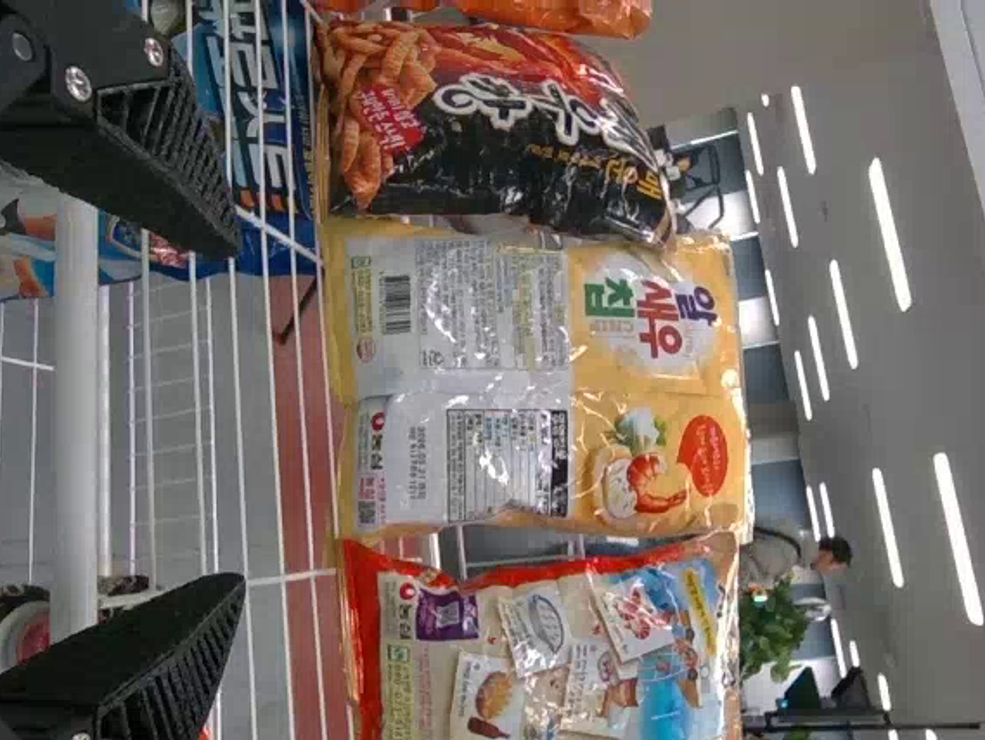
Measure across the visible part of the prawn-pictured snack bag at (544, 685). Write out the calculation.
Physical span: about 18.3 cm
Edge pixels: (353, 690), (734, 681)
Apparent span = sqrt((734 - 353)^2 + (690 - 681)^2) = 381 px
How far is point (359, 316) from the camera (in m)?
0.351
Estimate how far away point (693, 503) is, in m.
0.372
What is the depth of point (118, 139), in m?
0.115
